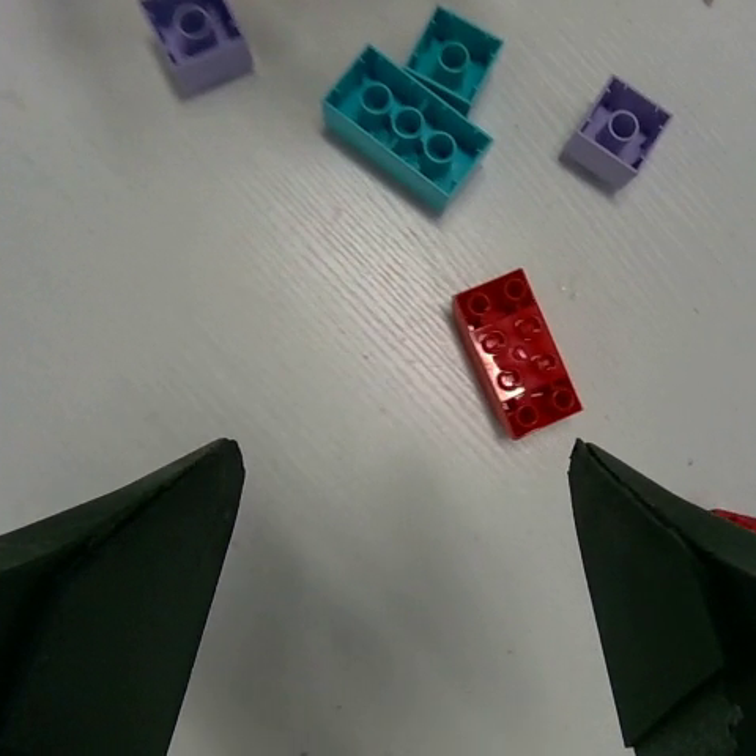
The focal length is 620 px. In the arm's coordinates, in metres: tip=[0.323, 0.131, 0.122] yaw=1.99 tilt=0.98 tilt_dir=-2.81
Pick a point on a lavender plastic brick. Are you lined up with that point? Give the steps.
Lavender plastic brick: at (624, 125)
Spot straight below the gripper: (380, 448)
Gap right in the picture ≈ 0.100 m
Gap up in the picture ≈ 0.139 m
Picture right, in the arm's axes = (cos(yaw), sin(yaw)) = (cos(1.99), sin(1.99)) = (-0.407, 0.913)
Picture up, in the arm's axes = (-sin(yaw), cos(yaw)) = (-0.913, -0.407)
Move = gap right · picture right + gap up · picture up = 0.100 · (-0.407, 0.913) + 0.139 · (-0.913, -0.407) = (-0.168, 0.035) m
Target = tip + move = (0.323, 0.131) + (-0.168, 0.035) = (0.155, 0.166) m
Length of the move = √((-0.168)² + 0.035²) = 0.172 m
Lined up (within 0.02 m)? 0.172 ≥ 0.02, so no
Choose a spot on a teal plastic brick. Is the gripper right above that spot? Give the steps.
Teal plastic brick: at (378, 109)
Spot straight below the gripper: (380, 448)
Gap right in the picture ≈ -0.005 m
Gap up in the picture ≈ 0.141 m
Picture right, in the arm's axes = (cos(yaw), sin(yaw)) = (cos(1.99), sin(1.99)) = (-0.407, 0.913)
Picture up, in the arm's axes = (-sin(yaw), cos(yaw)) = (-0.913, -0.407)
Move = gap right · picture right + gap up · picture up = -0.005 · (-0.407, 0.913) + 0.141 · (-0.913, -0.407) = (-0.127, -0.062) m
Target = tip + move = (0.323, 0.131) + (-0.127, -0.062) = (0.196, 0.069) m
Length of the move = √((-0.127)² + (-0.062)²) = 0.141 m
Lined up (within 0.02 m)? 0.141 ≥ 0.02, so no
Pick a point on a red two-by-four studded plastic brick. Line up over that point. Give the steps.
Red two-by-four studded plastic brick: at (501, 323)
Spot straight below the gripper: (380, 448)
Gap right in the picture ≈ 0.047 m
Gap up in the picture ≈ 0.051 m
Picture right, in the arm's axes = (cos(yaw), sin(yaw)) = (cos(1.99), sin(1.99)) = (-0.407, 0.913)
Picture up, in the arm's axes = (-sin(yaw), cos(yaw)) = (-0.913, -0.407)
Move = gap right · picture right + gap up · picture up = 0.047 · (-0.407, 0.913) + 0.051 · (-0.913, -0.407) = (-0.066, 0.022) m
Target = tip + move = (0.323, 0.131) + (-0.066, 0.022) = (0.257, 0.153) m
Length of the move = √((-0.066)² + 0.022²) = 0.070 m
Lined up before the move (within 0.02 m)? 0.070 ≥ 0.02, so no
